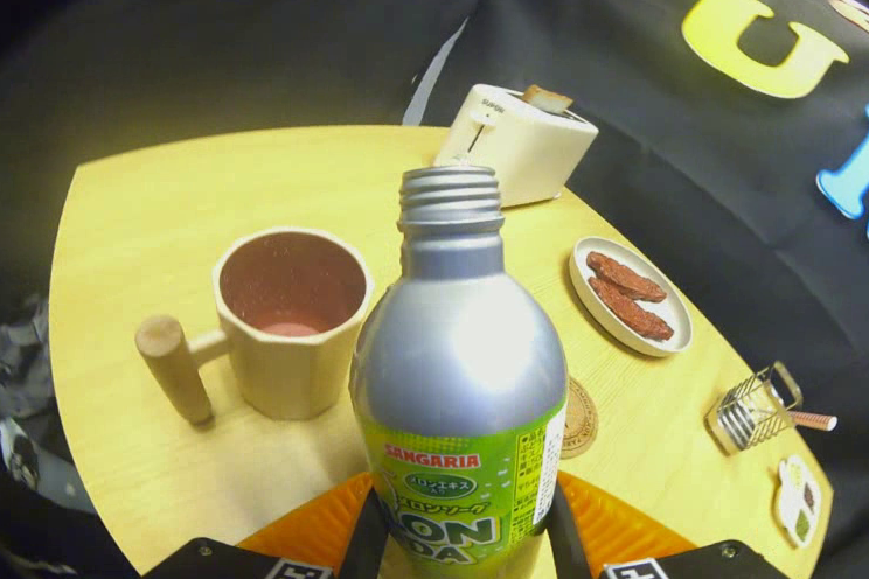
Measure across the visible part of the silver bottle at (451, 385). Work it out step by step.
Actual size ≈ 5.6 cm
Edge pixels: (350, 381), (565, 390)
Apparent size = sqrt((565 - 350)^2 + (390 - 381)^2) = 215 px
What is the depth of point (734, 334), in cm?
60.8
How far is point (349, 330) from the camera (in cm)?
17.7
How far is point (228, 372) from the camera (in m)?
0.242
